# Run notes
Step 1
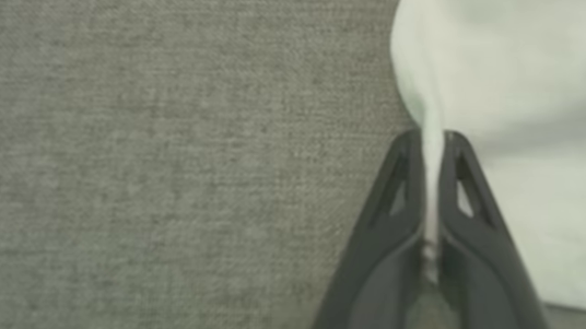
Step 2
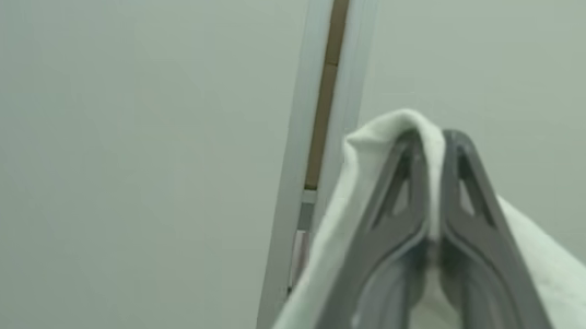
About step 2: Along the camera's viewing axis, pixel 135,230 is 25.8 inches out.
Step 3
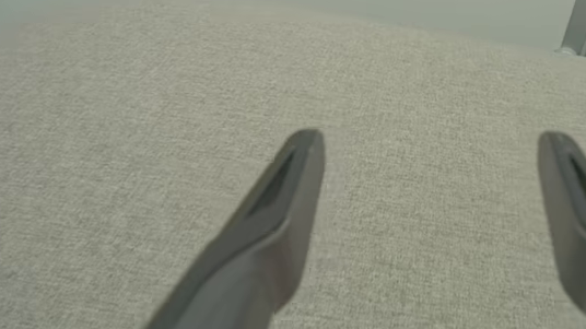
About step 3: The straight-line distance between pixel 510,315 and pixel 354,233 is 3.0 inches.
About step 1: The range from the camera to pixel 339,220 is 4.1 inches.
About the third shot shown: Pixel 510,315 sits 8.1 inches from the camera.
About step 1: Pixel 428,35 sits 4.2 inches from the camera.
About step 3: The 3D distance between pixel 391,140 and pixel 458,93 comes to 2.8 inches.
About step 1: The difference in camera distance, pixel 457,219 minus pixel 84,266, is -1.1 inches.
